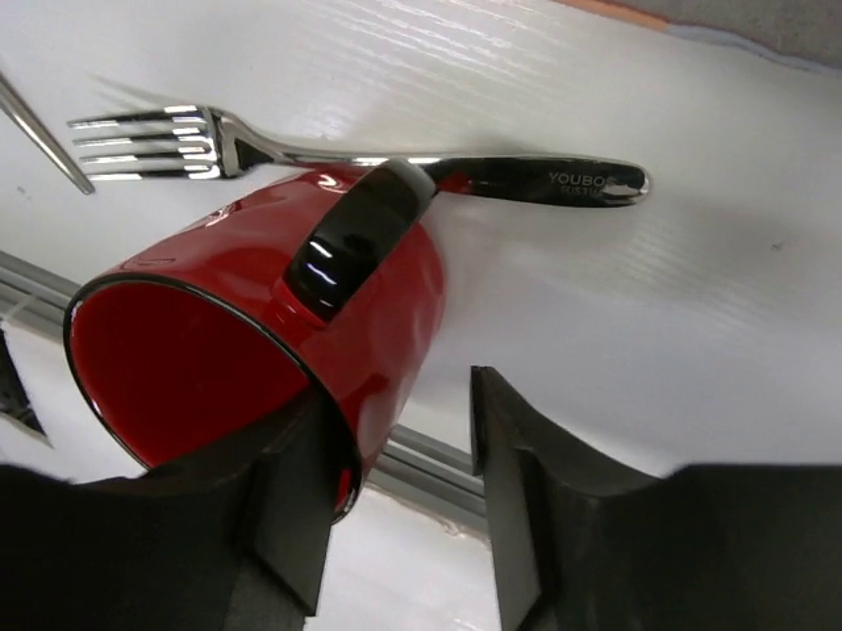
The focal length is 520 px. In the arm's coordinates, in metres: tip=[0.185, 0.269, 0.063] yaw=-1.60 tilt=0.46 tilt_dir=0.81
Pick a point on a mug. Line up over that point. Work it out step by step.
Mug: at (308, 283)
Spot straight below the gripper: (412, 377)
Error right in the image ≈ -0.010 m
Error up in the image ≈ 0.044 m
Image right, in the arm's axes = (cos(yaw), sin(yaw)) = (cos(-1.60), sin(-1.60)) = (-0.029, -1.000)
Image up, in the arm's axes = (-sin(yaw), cos(yaw)) = (1.000, -0.029)
Move = error right × image right + error up × image up = -0.010 × (-0.029, -1.000) + 0.044 × (1.000, -0.029) = (0.044, 0.009) m
New position = tip + move = (0.185, 0.269) + (0.044, 0.009) = (0.229, 0.278) m
Distance to move = √(0.044² + 0.009²) = 0.045 m
Lined up already (within 0.02 m)? 0.045 ≥ 0.02, so no
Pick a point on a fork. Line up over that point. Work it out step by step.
Fork: at (176, 141)
Spot straight below the gripper: (412, 377)
Error right in the image ≈ -0.113 m
Error up in the image ≈ 0.047 m
Image right, in the arm's axes = (cos(yaw), sin(yaw)) = (cos(-1.60), sin(-1.60)) = (-0.029, -1.000)
Image up, in the arm's axes = (-sin(yaw), cos(yaw)) = (1.000, -0.029)
Move = error right × image right + error up × image up = -0.113 × (-0.029, -1.000) + 0.047 × (1.000, -0.029) = (0.050, 0.112) m
New position = tip + move = (0.185, 0.269) + (0.050, 0.112) = (0.235, 0.381) m
Distance to move = √(0.050² + 0.112²) = 0.123 m
Lined up already (within 0.02 m)? 0.123 ≥ 0.02, so no
